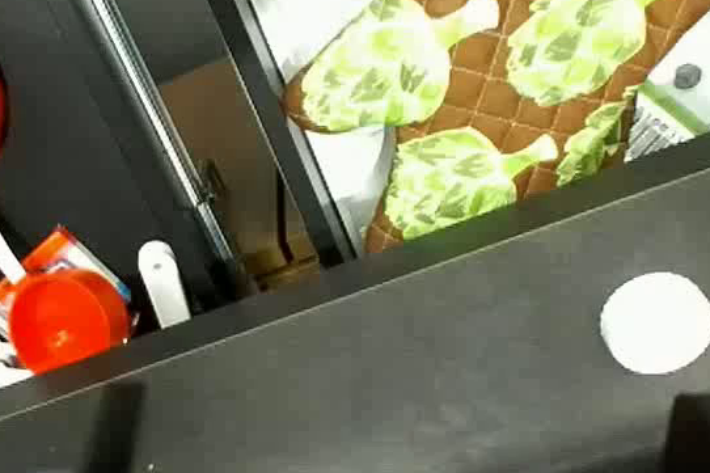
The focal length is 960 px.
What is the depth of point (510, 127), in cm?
52.5
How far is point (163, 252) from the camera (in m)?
0.624
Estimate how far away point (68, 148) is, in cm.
60.6
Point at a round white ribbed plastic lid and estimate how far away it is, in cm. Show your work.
Position in the image: (658, 321)
Opposite edges: (608, 348), (706, 299)
Apparent size = √((706 - 608)² + (348 - 299)²) = 110 px
Physical size ≈ 5.4 cm
Depth = focal length · physical size / apparent size = 960 · 5.4 / 110 = 47.1 cm
